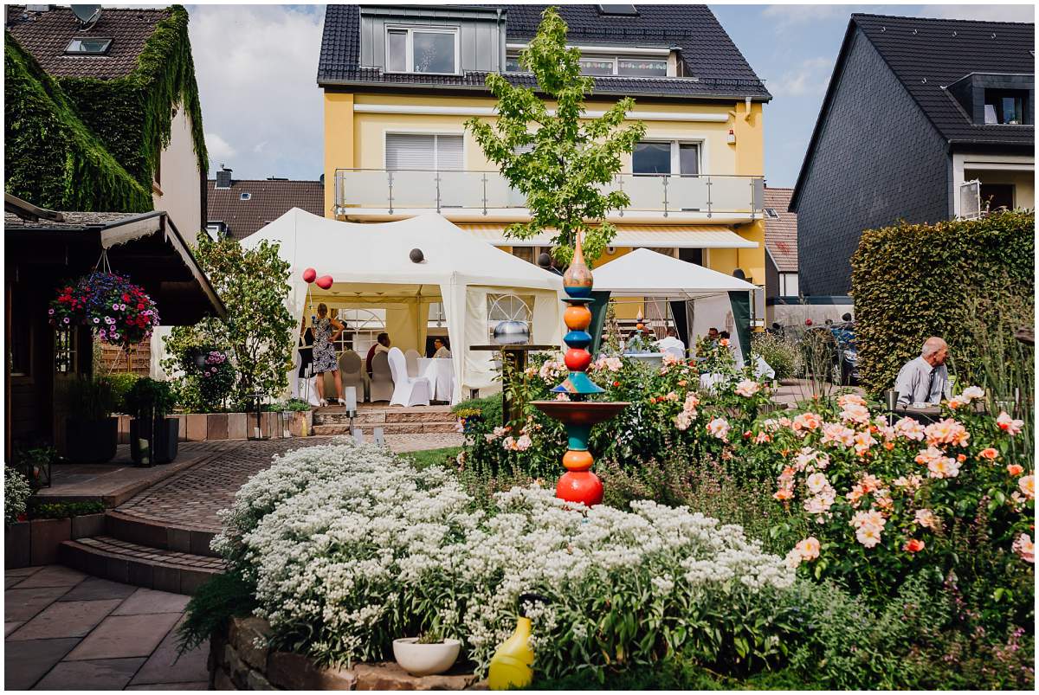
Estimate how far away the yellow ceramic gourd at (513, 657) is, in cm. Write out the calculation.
Edge pixels: (521, 616), (521, 688)
Physical span: about 26.0 cm
Span in pixels = 688 - 616 = 72 px
Focal length: about 820 px
Depth = focal length * physical span / span in pixels = 820 * 26.0 / 72 = 296.1 cm
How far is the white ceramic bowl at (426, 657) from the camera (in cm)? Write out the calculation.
Edge pixels: (392, 649), (460, 652)
Physical span: about 25.4 cm
Span in pixels = sqrt((460 - 392)^2 + (652 - 649)^2) = 68 px
Depth = focal length * physical span / span in pixels = 820 * 25.4 / 68 = 306.3 cm
